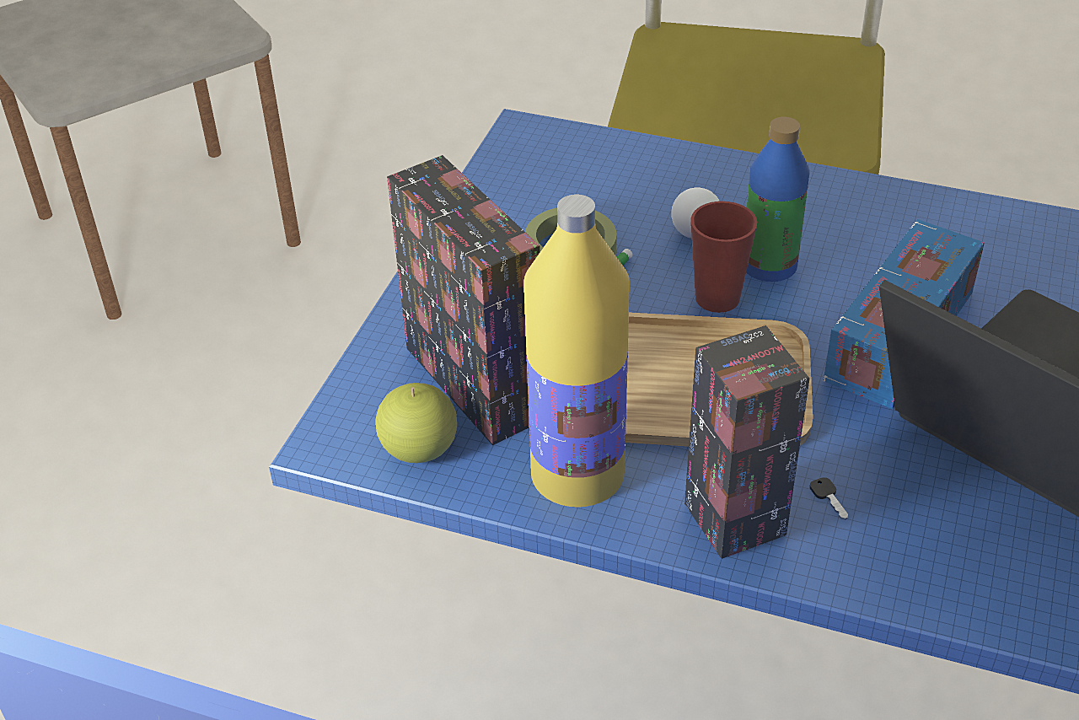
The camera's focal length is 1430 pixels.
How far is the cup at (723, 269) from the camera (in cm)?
148.2
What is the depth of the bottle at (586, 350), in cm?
120.3
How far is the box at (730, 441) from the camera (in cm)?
125.9
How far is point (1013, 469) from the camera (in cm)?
130.8
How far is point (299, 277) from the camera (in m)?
2.792
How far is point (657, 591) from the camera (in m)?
2.216
